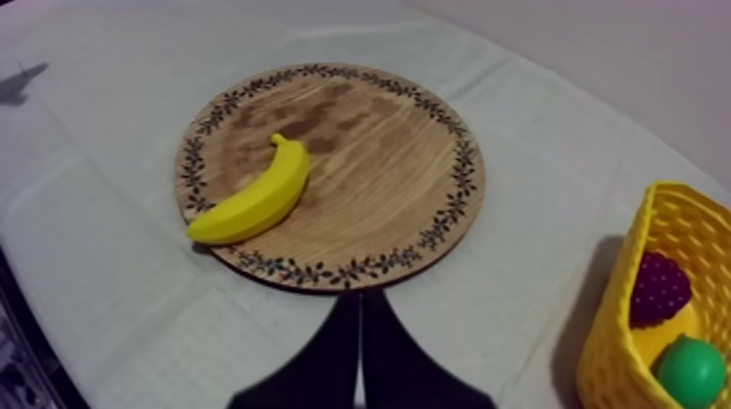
Query: Where in the image can you see a green fruit?
Result: <691, 373>
Query: What is the distance between the surface at <138, 236> and the basket near <609, 363>, measured point to point? Roughly is fine.
Result: 15 inches
Query: is there a dark red bumpy fruit here
(yes/no)
Result: yes
Query: Find the board and give the pixel.
Result: <359, 163>
Query: Tell me how far into the scene the surface at <487, 51> sits, measured from the camera. Roughly is fine.
Result: 24 inches
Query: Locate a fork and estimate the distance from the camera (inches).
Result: This photo doesn't show any fork.
